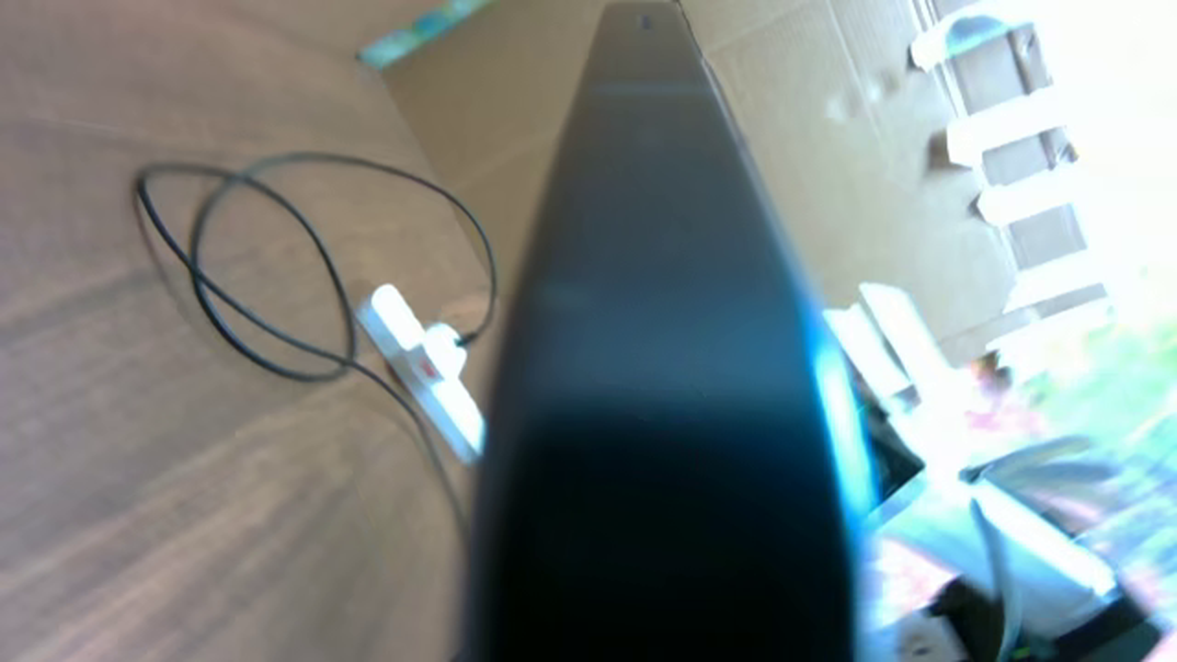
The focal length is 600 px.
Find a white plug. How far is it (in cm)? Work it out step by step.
Position in the image: (423, 352)
Edges: (407, 387), (463, 348)
Span in pixels = √((463 - 407)² + (387 - 348)²) = 68 px
Actual span ≈ 6.8 cm
Distance from the camera = focal length × actual span / span in pixels = 600 × 6.8 / 68 = 60.0 cm
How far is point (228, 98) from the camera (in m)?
0.536
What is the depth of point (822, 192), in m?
0.912
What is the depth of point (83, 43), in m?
0.411
